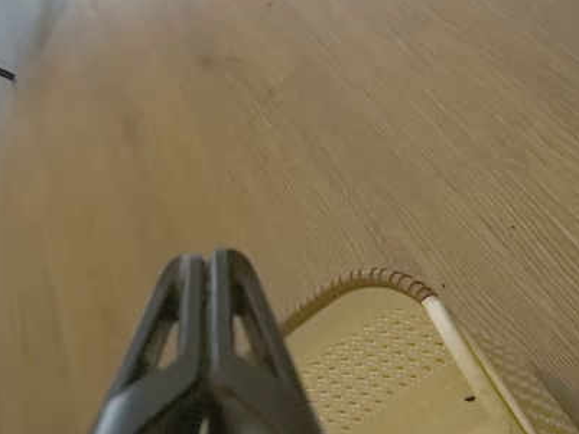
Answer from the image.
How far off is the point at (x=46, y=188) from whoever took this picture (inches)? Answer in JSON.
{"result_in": 46.3}
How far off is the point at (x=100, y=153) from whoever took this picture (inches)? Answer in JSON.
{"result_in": 42.1}
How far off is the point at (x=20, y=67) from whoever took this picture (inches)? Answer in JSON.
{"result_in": 55.7}
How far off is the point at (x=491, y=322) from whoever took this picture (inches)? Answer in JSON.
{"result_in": 21.9}
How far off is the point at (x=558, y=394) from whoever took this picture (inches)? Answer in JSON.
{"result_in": 20.1}
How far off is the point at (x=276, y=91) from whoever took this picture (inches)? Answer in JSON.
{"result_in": 31.7}
